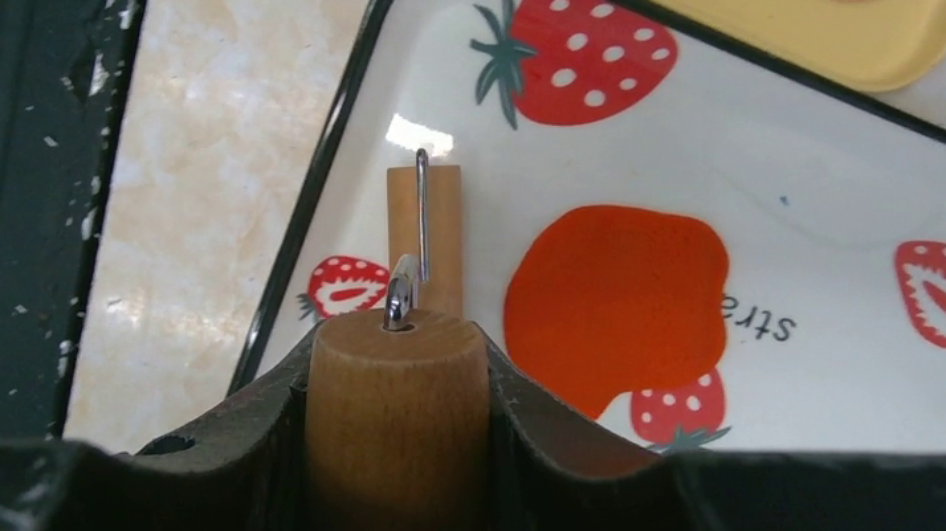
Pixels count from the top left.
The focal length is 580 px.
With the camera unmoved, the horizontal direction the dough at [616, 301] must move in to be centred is left.
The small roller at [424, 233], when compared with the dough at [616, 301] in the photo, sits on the left.
